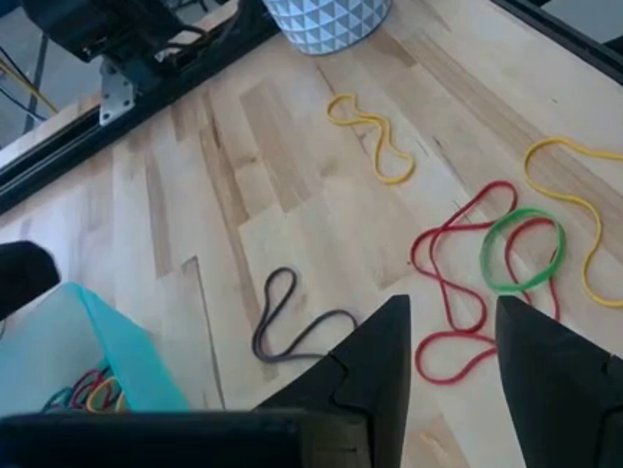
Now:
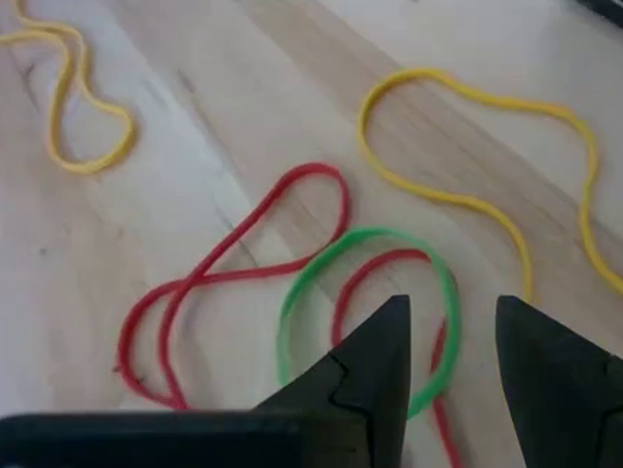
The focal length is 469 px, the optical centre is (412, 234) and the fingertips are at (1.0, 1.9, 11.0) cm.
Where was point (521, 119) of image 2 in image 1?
[605, 161]
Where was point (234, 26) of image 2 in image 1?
[462, 116]
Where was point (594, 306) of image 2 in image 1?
out of view
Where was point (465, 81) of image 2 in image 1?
[578, 143]
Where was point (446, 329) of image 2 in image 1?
[557, 251]
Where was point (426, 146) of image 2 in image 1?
[556, 174]
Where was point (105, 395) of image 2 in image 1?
[405, 271]
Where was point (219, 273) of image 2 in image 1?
[454, 226]
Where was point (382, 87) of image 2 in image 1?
[536, 146]
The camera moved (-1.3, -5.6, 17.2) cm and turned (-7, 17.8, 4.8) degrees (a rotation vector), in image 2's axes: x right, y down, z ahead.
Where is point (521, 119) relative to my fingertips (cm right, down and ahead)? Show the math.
Same point in image 1: (605, 161)
Lens distortion: small
Without the rotation = (605, 161) rotated by (7, -17.8, -4.8) degrees = (444, 99)
Disparity in x = 444 - 521 = -77 px
Pixels from centre = 444 - 412 = 32 px
Depth = (focal length × move right - pixels from centre × move ahead) / disparity = (469 × (-1.3) - 32 × 17.2) / (-77) = (-609.7 - 550.4) / (-77) = -1160.1 / (-77) = 15.1 cm
Right of the camera = (x - centre x) × depth / focal length = (521 - 412) × 15.1 / 469 = 3.5 cm
Down from the camera = (y - centre y) × depth / focal length = (119 - 234) × 15.1 / 469 = -3.7 cm
Offset = (right, down, depth) - fingertips = (3.5, -3.7, 15.1) - (1.0, 1.9, 11.0) = (2.5, -5.6, 4.1) cm
Is that point where the fingertips would close? no
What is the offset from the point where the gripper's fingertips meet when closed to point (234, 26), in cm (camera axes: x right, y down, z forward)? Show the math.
Same point in image 1: (462, 116)
Lens distortion: small
Without the rotation = (462, 116) rotated by (7, -17.8, -4.8) degrees = (300, 52)
Disparity in x = 300 - 234 = 66 px
Pixels from centre = 300 - 412 = -112 px
Depth = (focal length × move right - pixels from centre × move ahead) / disparity = (469 × (-1.3) - (-112) × 17.2) / 66 = (-609.7 - (-1926.4)) / 66 = 1316.7 / 66 = 19.9 cm
Right of the camera = (x - centre x) × depth / focal length = (234 - 412) × 19.9 / 469 = -7.6 cm
Down from the camera = (y - centre y) × depth / focal length = (26 - 234) × 19.9 / 469 = -8.8 cm
Offset = (right, down, depth) - fingertips = (-7.6, -8.8, 19.9) - (1.0, 1.9, 11.0) = (-8.6, -10.7, 8.9) cm
Is that point where the fingertips would close? no
